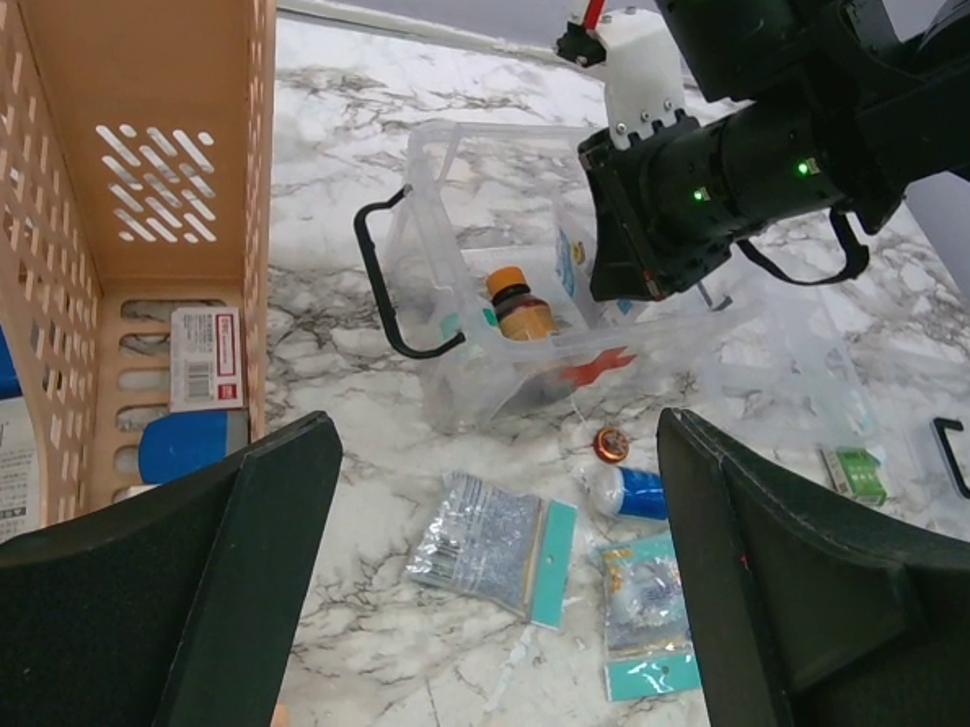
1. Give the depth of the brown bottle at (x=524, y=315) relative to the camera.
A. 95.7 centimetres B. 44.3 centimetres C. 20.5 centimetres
B.
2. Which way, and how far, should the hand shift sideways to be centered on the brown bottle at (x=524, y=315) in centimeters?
right 0.7 centimetres
